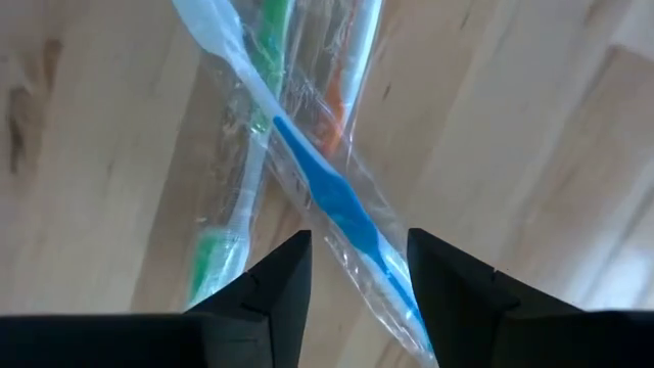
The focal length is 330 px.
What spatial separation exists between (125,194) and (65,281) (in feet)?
0.144

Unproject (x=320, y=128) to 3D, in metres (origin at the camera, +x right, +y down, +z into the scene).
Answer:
(-0.005, -0.020, 0.118)

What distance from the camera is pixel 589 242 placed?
0.437 feet

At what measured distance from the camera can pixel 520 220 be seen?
130mm

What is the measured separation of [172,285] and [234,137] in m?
0.064

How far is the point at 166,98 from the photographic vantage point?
11.3cm

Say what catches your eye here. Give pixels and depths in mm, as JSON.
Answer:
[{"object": "blue-handled toothbrush", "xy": [332, 194], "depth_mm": 117}]

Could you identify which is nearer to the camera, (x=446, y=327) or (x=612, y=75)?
(x=446, y=327)

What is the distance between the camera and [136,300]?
12.9 centimetres

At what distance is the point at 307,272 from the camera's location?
0.094 m

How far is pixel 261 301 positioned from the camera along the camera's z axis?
6.1 cm

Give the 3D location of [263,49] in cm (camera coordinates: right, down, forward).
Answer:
(-2.4, -4.5, 11.0)

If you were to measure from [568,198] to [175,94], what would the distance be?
153 millimetres

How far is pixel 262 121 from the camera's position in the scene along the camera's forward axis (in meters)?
0.116

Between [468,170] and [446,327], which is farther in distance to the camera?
[468,170]

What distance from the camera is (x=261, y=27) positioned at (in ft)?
0.356

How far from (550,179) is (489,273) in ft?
0.253

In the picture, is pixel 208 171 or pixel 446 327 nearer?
pixel 446 327
